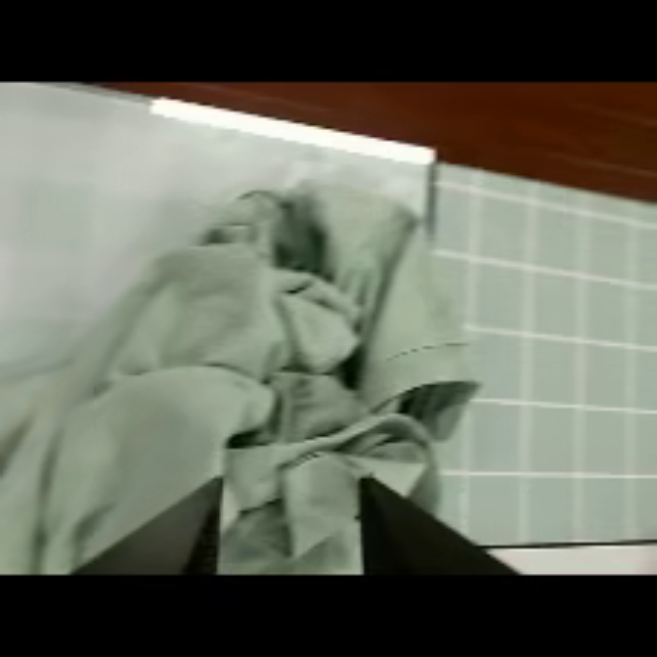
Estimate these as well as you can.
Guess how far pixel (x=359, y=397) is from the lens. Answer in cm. approximately 40.6 centimeters
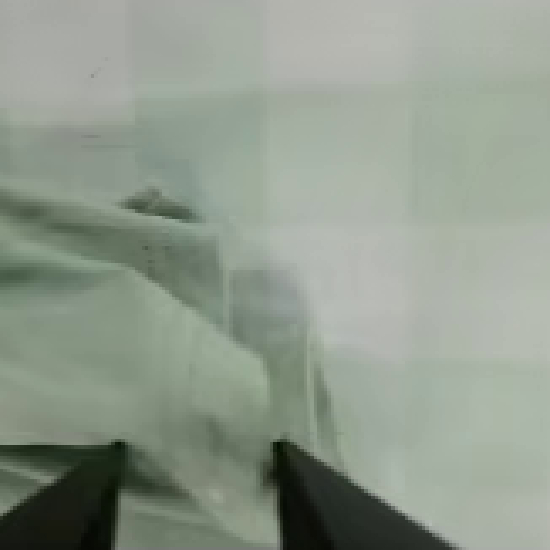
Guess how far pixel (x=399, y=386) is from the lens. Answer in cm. approximately 23.7 centimeters
